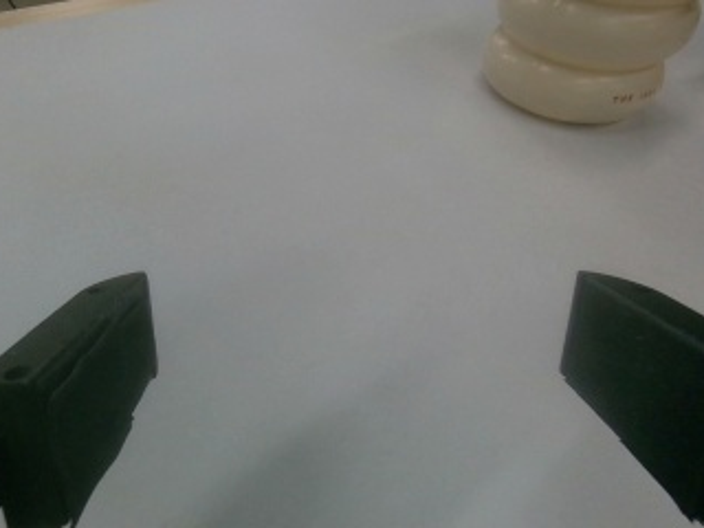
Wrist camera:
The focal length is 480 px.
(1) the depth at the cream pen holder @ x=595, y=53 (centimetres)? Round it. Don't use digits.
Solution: twenty-five centimetres
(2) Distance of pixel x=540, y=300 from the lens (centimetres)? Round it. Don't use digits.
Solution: nineteen centimetres
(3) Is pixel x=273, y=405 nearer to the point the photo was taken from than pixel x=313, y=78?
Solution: yes
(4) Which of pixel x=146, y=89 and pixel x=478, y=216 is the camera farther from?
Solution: pixel x=146, y=89
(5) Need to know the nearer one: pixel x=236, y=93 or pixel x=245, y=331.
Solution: pixel x=245, y=331
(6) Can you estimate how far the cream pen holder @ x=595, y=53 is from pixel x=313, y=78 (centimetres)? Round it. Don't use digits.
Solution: sixteen centimetres
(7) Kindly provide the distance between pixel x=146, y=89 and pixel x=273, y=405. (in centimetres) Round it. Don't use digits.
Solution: twenty-two centimetres
